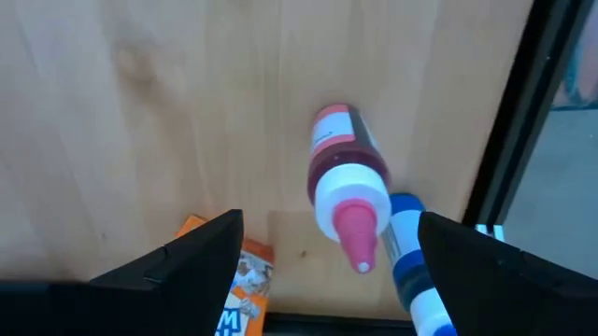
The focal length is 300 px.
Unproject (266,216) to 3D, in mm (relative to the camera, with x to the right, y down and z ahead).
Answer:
(-26, 33, 224)

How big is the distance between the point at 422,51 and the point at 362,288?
0.188m

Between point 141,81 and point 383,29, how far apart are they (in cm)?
14.7

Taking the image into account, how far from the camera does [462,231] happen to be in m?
0.086

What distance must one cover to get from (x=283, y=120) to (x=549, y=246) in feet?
0.739

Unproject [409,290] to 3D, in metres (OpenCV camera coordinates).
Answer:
(0.053, 0.059, 0.147)

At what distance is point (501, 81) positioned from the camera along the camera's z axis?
0.582 feet

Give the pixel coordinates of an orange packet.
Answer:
(238,284)

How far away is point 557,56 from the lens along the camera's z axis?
16.8cm

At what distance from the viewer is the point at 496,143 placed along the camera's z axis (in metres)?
0.194

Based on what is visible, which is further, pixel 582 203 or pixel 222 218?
pixel 582 203

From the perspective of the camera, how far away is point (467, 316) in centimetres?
7.9

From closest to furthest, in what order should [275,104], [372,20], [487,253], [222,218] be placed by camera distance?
1. [487,253]
2. [222,218]
3. [372,20]
4. [275,104]

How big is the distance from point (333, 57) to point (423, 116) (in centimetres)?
6.7

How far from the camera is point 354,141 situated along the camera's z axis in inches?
5.04

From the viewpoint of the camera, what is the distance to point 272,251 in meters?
0.237

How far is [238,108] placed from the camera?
0.623ft
